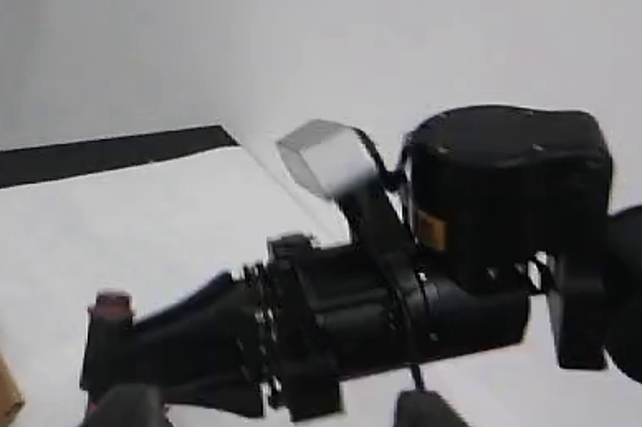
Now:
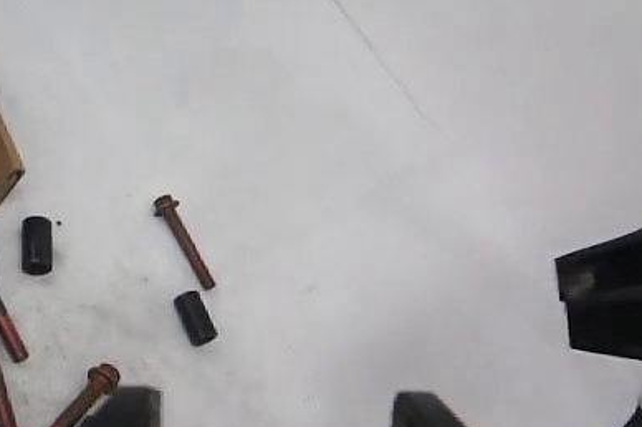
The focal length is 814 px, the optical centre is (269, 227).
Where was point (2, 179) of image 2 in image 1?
[4, 414]
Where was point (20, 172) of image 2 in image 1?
[20, 404]
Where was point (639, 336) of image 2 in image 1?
moved
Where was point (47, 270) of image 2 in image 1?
out of view
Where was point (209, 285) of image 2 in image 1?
out of view
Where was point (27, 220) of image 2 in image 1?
out of view
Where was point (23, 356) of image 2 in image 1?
out of view
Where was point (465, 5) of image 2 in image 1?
hidden
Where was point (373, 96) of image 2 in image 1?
hidden
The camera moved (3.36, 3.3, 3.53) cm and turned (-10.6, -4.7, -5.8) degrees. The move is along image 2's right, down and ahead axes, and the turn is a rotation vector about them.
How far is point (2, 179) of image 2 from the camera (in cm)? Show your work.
Same point in image 1: (4, 414)
Lens distortion: small
With the camera's turn undone = (4, 414) rotated by (10.6, 4.7, 5.8) degrees = (72, 235)
Parallax in x = 72 − 2 = 70 px
Pixels from centre = 72 − 269 = -197 px
Depth = (focal length × move right − pixels from centre × move ahead) / parallax = (814 × 3.36 − (-197) × 3.53) / 70 = (2735.04 − (-695.41)) / 70 = 3430.45 / 70 = 49.0 cm
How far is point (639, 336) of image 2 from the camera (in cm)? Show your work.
Same point in image 1: it moved, so can't triangulate
Estimated depth ≈ 32.7 cm
